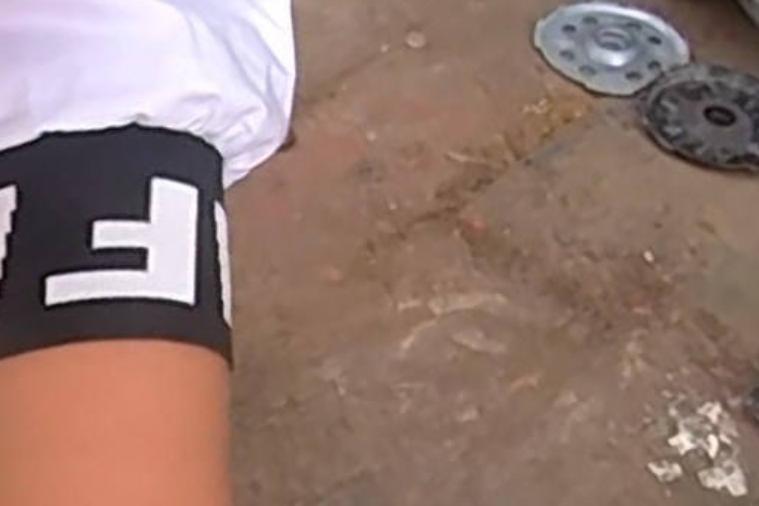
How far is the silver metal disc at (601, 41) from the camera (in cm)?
81.2
